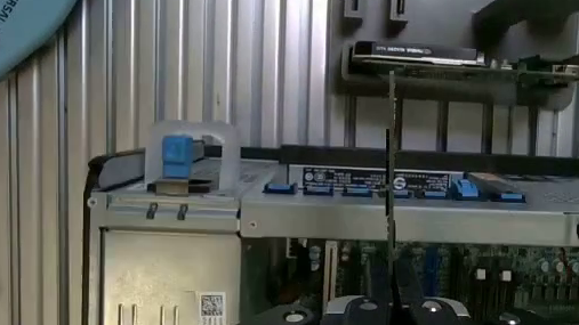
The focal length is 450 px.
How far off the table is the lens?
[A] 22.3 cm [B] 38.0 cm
B
